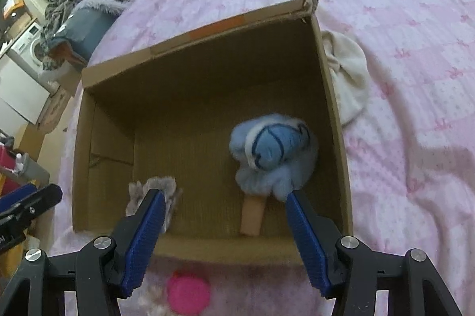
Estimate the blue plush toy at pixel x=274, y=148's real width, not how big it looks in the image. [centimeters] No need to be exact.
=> 8 cm
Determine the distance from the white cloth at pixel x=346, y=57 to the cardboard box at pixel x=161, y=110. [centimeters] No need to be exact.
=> 27 cm
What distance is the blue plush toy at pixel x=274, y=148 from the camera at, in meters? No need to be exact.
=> 0.20 m
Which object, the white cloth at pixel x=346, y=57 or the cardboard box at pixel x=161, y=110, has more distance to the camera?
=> the cardboard box
